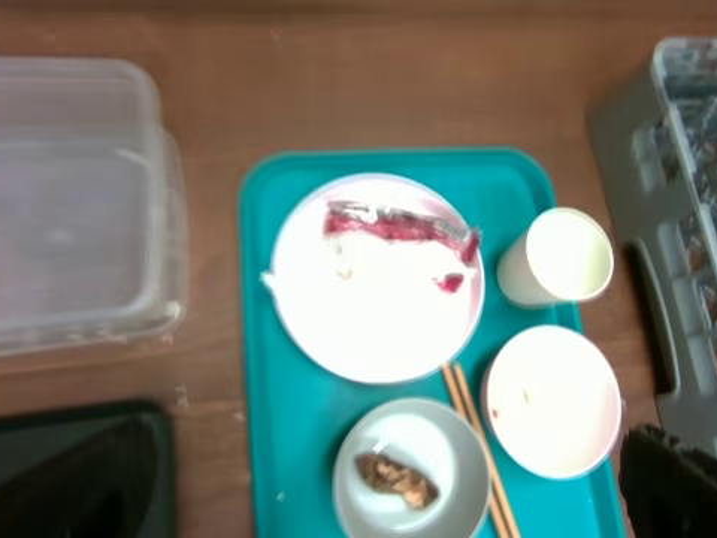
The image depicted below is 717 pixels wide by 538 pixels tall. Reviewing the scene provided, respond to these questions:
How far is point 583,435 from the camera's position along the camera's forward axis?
1.352 feet

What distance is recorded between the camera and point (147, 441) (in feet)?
0.312

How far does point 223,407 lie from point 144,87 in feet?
0.823

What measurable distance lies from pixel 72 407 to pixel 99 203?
0.554 ft

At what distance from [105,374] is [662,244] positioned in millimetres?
497

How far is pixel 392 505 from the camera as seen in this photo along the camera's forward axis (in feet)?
1.260

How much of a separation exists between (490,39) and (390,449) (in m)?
0.444

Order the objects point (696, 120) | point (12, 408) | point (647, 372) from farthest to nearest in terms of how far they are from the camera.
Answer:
point (696, 120)
point (647, 372)
point (12, 408)

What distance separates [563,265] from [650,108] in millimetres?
189

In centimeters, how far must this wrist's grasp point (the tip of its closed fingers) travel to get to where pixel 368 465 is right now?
30.3

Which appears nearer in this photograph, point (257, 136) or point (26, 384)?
point (26, 384)

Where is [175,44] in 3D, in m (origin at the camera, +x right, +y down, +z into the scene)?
(-0.178, -0.219, 0.484)

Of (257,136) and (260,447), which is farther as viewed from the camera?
(257,136)

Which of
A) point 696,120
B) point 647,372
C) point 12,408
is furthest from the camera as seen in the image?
point 696,120

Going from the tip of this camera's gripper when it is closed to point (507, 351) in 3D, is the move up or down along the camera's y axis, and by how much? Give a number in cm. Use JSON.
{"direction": "down", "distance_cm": 3.5}

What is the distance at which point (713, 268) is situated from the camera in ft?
1.249

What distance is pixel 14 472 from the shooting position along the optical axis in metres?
0.374

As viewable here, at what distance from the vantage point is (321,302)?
424 mm

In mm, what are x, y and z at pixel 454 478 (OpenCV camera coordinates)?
(79, 171, 389)

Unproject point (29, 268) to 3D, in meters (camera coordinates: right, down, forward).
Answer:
(-0.268, -0.001, 0.413)

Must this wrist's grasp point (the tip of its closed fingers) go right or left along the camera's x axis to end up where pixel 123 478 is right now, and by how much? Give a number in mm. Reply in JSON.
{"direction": "left", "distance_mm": 46}

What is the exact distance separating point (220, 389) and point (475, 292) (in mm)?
235

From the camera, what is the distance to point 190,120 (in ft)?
1.529

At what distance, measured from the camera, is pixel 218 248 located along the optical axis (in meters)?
0.437

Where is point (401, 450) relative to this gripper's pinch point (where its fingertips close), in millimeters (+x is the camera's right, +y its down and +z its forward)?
(30, 116, 304)

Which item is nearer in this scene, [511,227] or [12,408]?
[12,408]

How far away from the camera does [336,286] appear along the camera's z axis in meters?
0.432
